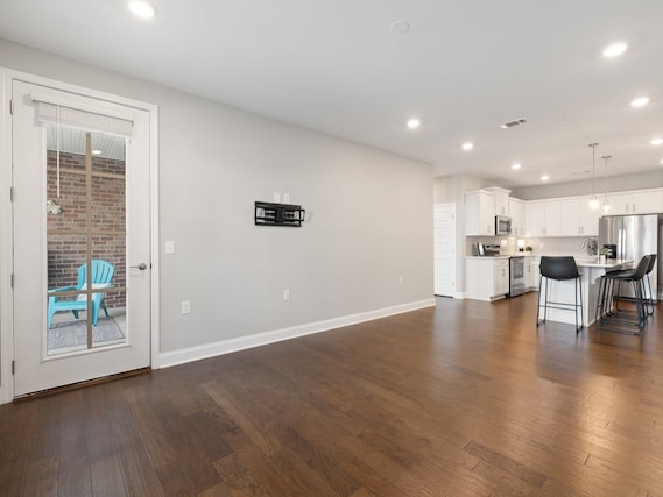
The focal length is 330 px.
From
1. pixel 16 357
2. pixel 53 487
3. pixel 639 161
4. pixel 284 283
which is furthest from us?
pixel 639 161

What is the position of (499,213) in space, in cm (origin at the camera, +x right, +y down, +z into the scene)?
(378, -79, 733)

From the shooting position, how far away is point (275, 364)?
3.26 metres

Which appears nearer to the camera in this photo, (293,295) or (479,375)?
(479,375)

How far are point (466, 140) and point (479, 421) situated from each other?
3884 mm

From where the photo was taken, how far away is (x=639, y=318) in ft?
15.2

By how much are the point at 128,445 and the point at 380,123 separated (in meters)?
3.94

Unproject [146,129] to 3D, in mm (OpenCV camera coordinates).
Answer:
(-1746, -1121, 3139)

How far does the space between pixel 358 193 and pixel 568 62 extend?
282cm

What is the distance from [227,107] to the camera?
3.63 m

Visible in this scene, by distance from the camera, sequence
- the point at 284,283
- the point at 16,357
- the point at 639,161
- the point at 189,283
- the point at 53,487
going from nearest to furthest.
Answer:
the point at 53,487, the point at 16,357, the point at 189,283, the point at 284,283, the point at 639,161

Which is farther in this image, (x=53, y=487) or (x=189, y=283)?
(x=189, y=283)

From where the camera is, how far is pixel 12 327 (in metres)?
2.56

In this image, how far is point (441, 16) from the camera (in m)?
2.20

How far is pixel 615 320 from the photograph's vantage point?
16.2 ft

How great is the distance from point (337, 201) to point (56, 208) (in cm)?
303

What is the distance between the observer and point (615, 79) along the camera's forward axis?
295 cm

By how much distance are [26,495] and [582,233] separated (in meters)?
9.22

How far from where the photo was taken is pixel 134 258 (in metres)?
3.09

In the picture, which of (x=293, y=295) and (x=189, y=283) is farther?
(x=293, y=295)

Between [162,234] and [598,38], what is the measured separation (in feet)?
12.9

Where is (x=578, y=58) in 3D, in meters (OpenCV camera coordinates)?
(2.01, -1.54, 2.63)

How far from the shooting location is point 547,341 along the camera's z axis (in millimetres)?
3865
